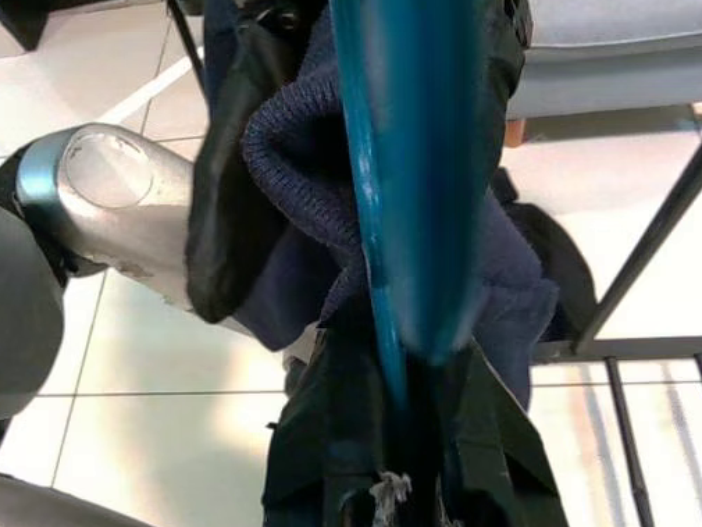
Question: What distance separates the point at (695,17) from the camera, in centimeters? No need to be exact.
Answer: I'd estimate 65 centimeters.

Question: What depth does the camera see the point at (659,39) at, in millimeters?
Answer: Approximately 675 millimeters.

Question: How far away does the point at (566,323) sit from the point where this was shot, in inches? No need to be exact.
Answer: It's roughly 32 inches from the lens.

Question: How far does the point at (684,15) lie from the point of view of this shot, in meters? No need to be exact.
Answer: The camera is 0.66 meters from the point at (684,15).

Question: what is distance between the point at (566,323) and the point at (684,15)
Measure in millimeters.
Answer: About 416 millimeters, straight-line.

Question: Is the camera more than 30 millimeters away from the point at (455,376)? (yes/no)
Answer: yes

